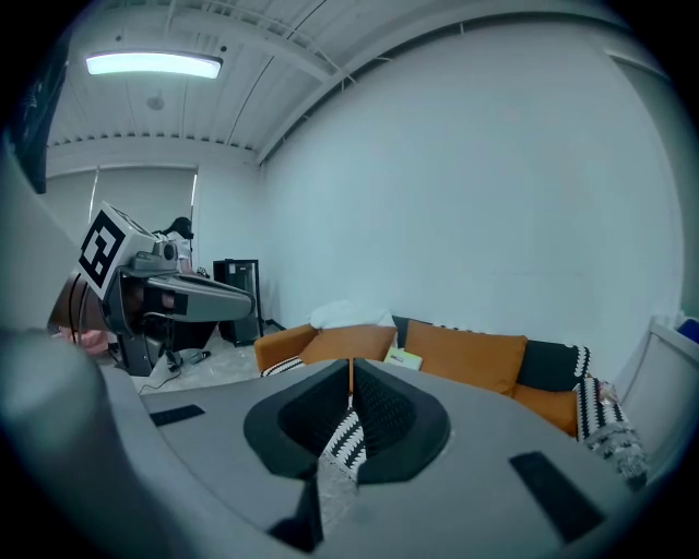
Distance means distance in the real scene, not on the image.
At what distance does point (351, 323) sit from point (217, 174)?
9.438 feet

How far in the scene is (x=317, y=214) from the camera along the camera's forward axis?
1.431 m

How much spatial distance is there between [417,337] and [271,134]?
9.872ft

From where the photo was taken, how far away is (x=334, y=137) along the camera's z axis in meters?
1.227

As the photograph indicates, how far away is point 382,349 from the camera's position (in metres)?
0.786

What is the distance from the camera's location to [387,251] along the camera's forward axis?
0.992 metres

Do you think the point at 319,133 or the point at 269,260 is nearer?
the point at 319,133

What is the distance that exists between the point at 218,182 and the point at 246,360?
249.3 centimetres

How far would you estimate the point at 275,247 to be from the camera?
2055 mm

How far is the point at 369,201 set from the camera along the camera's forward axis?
104.8 cm

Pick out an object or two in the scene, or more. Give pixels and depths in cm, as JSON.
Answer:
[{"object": "small green book", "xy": [404, 357], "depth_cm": 71.3}]

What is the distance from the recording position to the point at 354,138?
1085 mm

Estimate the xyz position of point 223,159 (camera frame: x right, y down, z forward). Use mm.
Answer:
(-1993, -1833, 1872)

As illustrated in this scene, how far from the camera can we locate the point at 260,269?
2386 millimetres

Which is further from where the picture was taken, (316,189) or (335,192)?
(316,189)

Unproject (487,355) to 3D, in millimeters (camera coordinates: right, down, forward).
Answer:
(546, 313, 511)

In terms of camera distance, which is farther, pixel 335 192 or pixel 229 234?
pixel 229 234

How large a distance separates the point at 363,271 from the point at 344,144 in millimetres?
1073
